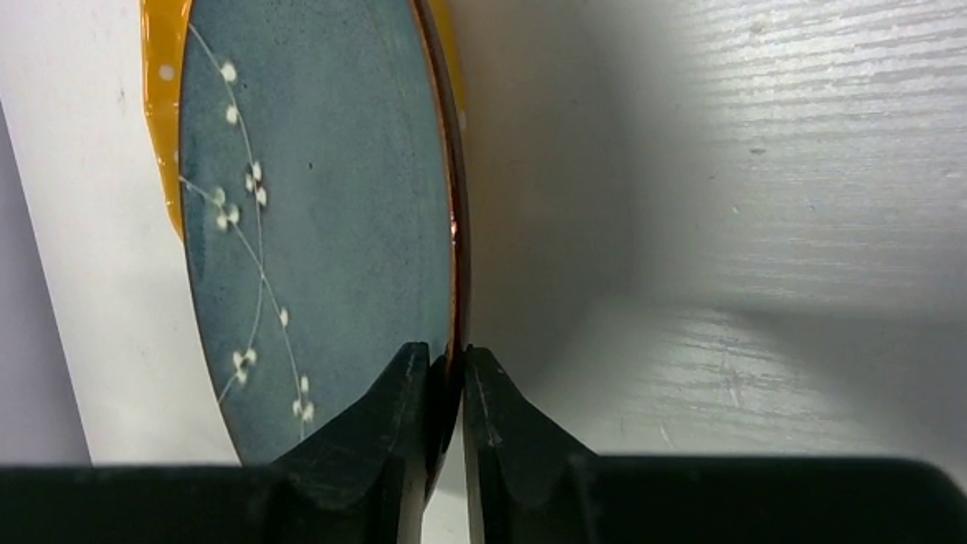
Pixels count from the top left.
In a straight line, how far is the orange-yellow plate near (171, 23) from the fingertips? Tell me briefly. Measured at the fingertips, my distance to the orange-yellow plate near (171, 23) is 21.5 centimeters.
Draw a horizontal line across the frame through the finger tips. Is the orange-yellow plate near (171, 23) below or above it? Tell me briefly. The orange-yellow plate near (171, 23) appears above the finger tips in the frame.
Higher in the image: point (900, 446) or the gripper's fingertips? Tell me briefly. The gripper's fingertips are higher in the image.
